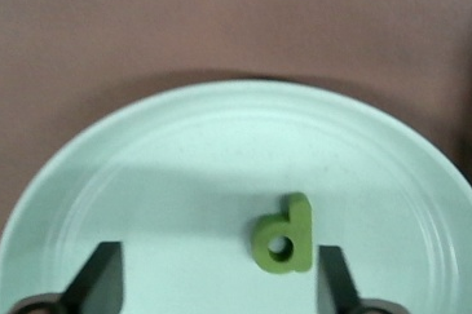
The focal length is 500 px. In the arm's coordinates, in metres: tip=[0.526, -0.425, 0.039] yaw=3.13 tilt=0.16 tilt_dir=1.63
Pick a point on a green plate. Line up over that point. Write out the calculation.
Green plate: at (173, 177)
Where the gripper would land: (224, 222)
Offset right in the picture ≈ -0.019 m
Offset up in the picture ≈ 0.021 m
Picture right, in the arm's axes = (cos(yaw), sin(yaw)) = (cos(3.13), sin(3.13)) = (-1.000, 0.012)
Picture up, in the arm's axes = (-sin(yaw), cos(yaw)) = (-0.012, -1.000)
Move = offset right × picture right + offset up × picture up = -0.019 × (-1.000, 0.012) + 0.021 × (-0.012, -1.000) = (0.019, -0.021) m
Goal = tip + move = (0.526, -0.425) + (0.019, -0.021) = (0.545, -0.446) m
Distance to move = √(0.019² + (-0.021)²) = 0.028 m
Lined up before moving (within 0.02 m)? 0.028 ≥ 0.02, so no
